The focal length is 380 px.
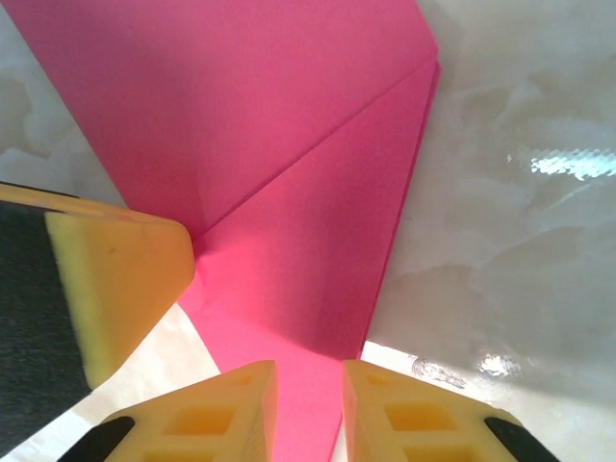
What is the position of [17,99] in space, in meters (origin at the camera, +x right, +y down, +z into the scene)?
(-0.094, -0.044, 0.121)

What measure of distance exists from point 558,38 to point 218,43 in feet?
0.252

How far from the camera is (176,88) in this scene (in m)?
0.103

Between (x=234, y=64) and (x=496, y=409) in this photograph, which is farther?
(x=234, y=64)

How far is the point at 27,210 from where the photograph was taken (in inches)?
2.29

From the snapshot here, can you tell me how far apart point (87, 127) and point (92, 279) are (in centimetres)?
7.2

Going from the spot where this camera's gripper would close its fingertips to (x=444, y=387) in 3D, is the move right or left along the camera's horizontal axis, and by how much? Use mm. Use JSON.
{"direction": "right", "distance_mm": 36}

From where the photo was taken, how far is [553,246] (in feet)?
0.277

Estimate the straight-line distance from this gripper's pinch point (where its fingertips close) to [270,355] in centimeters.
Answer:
2.5

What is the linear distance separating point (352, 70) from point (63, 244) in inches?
2.73

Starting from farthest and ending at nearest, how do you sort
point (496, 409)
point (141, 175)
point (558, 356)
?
point (141, 175) > point (558, 356) > point (496, 409)

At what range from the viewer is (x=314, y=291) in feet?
0.345

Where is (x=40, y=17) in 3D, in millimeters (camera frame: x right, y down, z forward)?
(-78, -64, 110)

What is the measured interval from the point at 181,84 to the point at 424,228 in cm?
7.5

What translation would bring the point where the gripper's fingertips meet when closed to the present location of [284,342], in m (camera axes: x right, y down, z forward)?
(-0.008, -0.004, 0.019)

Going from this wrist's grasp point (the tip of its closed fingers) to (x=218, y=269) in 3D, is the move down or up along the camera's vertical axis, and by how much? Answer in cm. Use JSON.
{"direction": "up", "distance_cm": 2.5}

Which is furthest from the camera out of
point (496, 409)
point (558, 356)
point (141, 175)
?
point (141, 175)

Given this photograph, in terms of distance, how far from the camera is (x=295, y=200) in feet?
0.329

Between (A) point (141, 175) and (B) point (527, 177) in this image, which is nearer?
(B) point (527, 177)

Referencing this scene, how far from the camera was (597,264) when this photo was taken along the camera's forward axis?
8.3 centimetres

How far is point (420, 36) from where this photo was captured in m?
0.081

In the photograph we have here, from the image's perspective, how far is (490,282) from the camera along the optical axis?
0.298ft

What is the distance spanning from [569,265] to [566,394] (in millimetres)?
33

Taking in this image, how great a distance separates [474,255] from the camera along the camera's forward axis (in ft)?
0.296

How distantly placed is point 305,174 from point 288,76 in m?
0.024

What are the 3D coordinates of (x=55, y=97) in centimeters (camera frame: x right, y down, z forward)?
(-7.9, -4.3, 11.6)

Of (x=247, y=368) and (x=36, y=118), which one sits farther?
(x=36, y=118)
